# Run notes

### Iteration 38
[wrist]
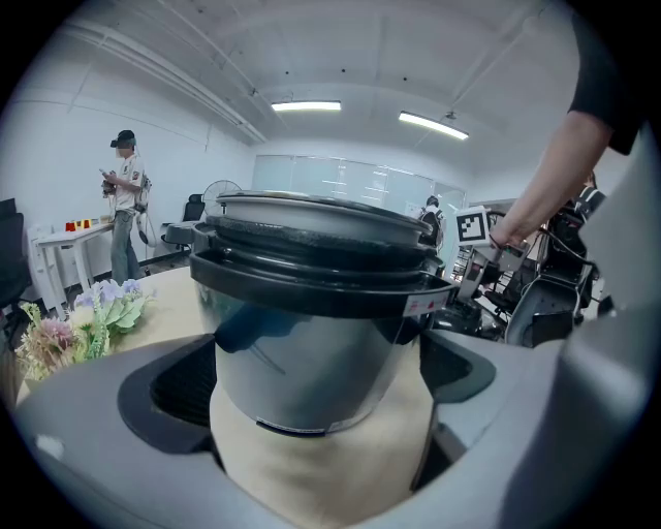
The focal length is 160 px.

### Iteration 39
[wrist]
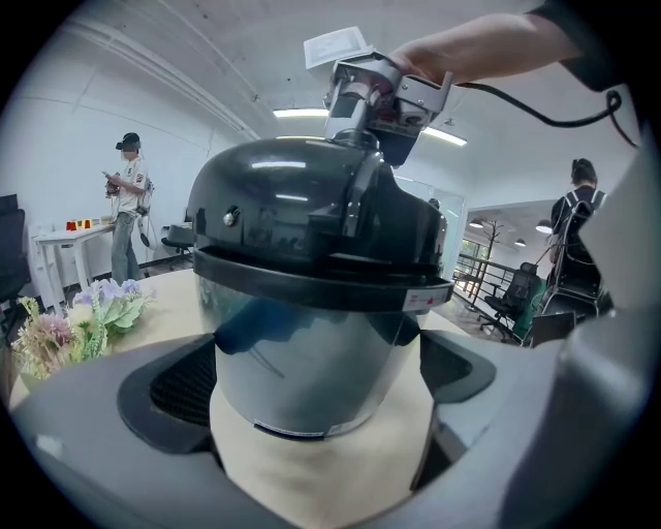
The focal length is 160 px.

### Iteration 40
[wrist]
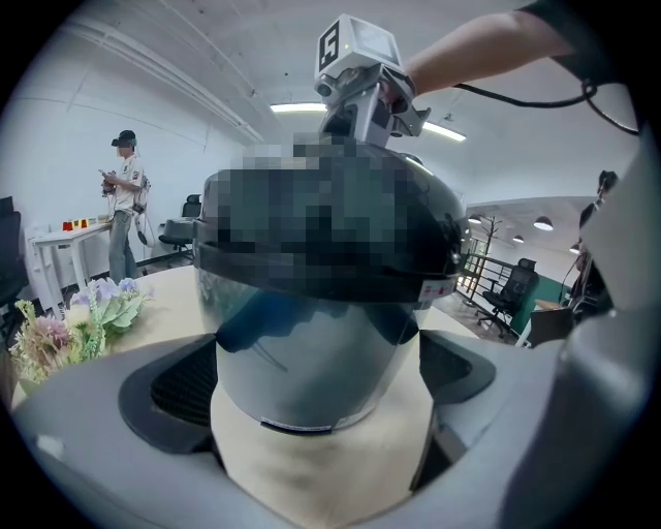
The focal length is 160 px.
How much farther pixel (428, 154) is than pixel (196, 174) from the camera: 0.7 metres.
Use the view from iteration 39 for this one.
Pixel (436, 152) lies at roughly 2.9 metres from the camera.
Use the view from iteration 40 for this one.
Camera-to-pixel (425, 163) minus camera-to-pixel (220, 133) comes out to 0.6 metres.
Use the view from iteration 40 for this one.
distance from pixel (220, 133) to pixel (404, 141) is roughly 4.2 metres
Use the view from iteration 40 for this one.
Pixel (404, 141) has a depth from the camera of 3.0 metres.
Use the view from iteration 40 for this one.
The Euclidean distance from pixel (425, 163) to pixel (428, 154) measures 0.3 metres.
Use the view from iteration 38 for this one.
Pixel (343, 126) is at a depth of 3.1 metres.
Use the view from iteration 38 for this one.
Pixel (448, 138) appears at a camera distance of 2.7 metres.
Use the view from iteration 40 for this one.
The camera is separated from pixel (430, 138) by 2.8 metres.
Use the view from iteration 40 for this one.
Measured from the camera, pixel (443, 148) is 2.8 metres away.
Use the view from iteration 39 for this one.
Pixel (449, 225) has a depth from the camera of 3.3 metres.
